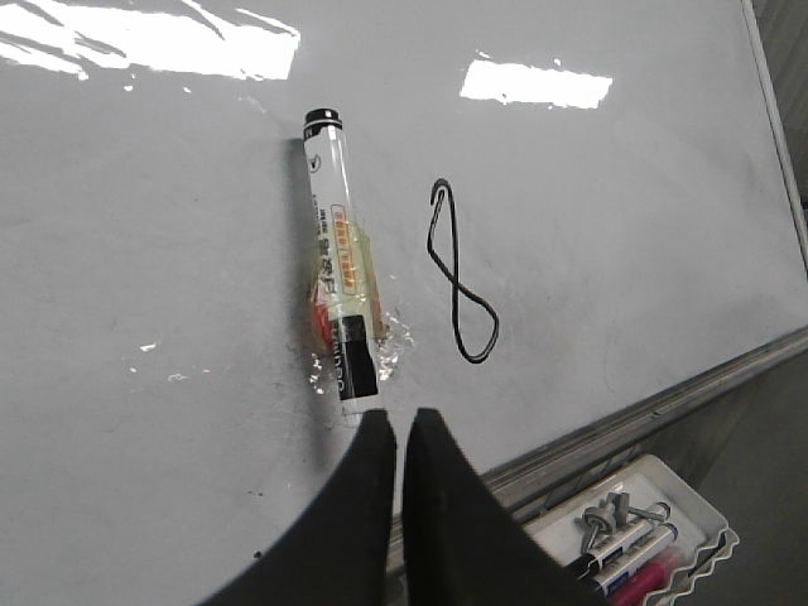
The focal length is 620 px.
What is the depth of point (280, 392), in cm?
22.2
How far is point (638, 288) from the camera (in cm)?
38.9
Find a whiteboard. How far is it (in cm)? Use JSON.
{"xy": [169, 436], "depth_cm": 19.6}
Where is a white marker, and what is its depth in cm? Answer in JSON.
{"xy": [346, 272], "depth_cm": 22.2}
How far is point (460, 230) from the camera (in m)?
0.294
